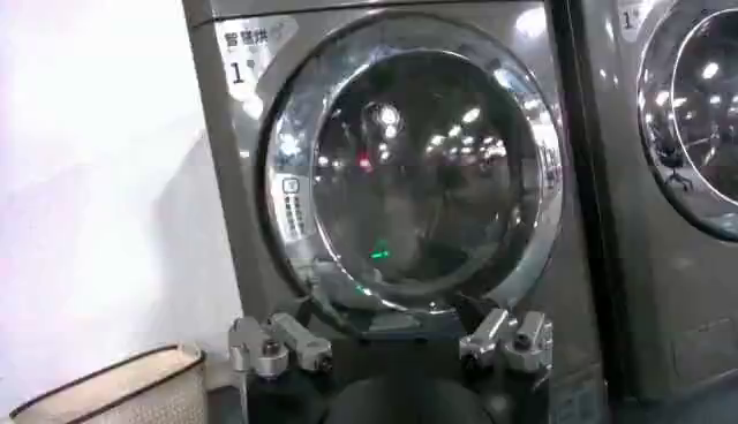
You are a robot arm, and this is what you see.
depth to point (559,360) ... 0.744 m
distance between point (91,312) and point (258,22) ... 1.068 m
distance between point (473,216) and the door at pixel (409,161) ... 0.155 m
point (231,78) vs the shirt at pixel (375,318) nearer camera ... not visible
